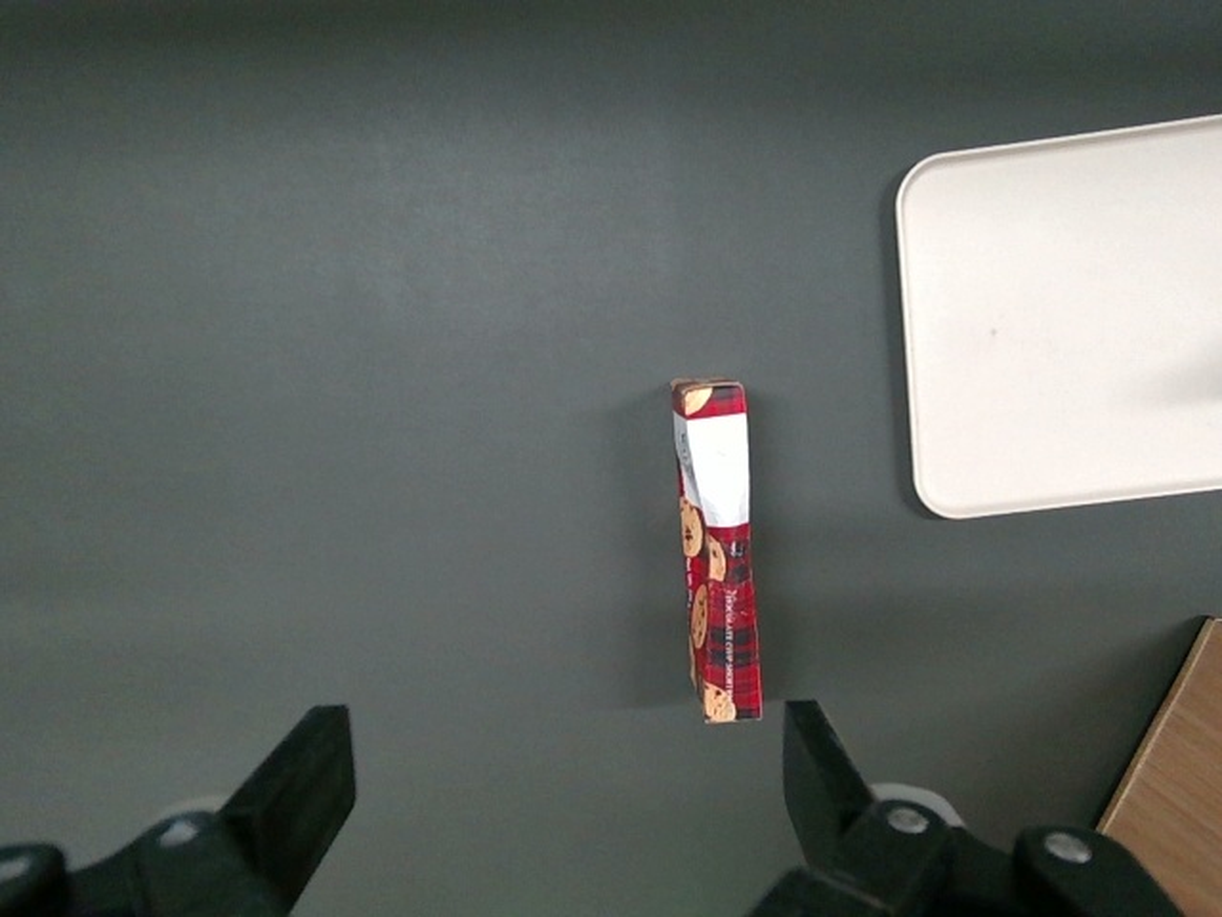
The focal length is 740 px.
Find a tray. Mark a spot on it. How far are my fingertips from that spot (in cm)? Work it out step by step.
Where the fingertips would meet: at (561, 706), depth ≈ 16.3 cm
Tray: at (1072, 308), depth ≈ 54.1 cm
Forward = object depth - fingertip depth = 54.1 - 16.3 = 37.8 cm
Right of the fingertips ≈ 34.7 cm
Down from the fingertips ≈ -17.0 cm
Straight-line distance = √(forward² + right² + down²) = √(37.8² + 34.7² + (-17.0)²) = 54.1 cm
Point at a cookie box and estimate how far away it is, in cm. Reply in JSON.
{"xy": [718, 554], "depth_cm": 49.4}
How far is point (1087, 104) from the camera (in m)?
0.519
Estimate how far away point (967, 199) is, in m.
0.531
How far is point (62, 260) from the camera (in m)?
0.562
